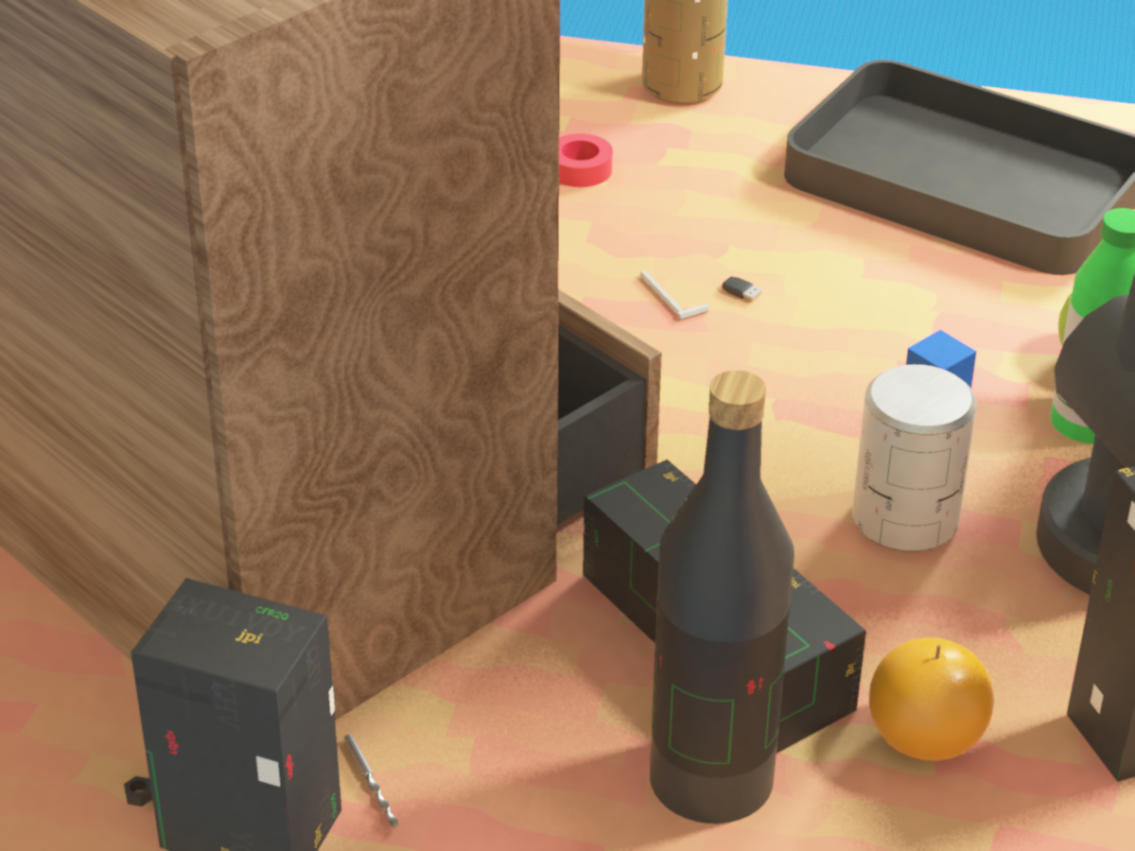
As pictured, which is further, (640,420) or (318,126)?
(640,420)

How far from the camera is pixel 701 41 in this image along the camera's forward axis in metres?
2.022

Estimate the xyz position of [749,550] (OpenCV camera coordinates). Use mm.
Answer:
(100, 69, 1291)

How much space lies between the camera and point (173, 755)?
1334 mm

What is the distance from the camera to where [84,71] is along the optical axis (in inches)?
47.70

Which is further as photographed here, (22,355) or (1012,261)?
(1012,261)

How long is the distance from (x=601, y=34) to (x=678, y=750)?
249.6cm

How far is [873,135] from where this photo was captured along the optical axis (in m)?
2.021

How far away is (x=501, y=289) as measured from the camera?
1392 mm

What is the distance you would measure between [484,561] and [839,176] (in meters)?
0.579

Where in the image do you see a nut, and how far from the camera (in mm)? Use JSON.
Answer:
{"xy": [137, 786], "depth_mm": 1427}

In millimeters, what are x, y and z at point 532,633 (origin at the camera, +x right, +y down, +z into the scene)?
(-23, 136, 1539)

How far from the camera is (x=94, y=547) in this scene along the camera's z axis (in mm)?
1480

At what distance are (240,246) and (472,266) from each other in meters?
0.181

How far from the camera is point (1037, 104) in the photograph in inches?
78.72

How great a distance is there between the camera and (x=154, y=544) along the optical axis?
1407 mm

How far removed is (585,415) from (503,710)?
0.684ft

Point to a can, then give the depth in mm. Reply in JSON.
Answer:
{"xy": [913, 458], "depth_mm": 1549}

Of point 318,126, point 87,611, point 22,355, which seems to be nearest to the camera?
point 318,126
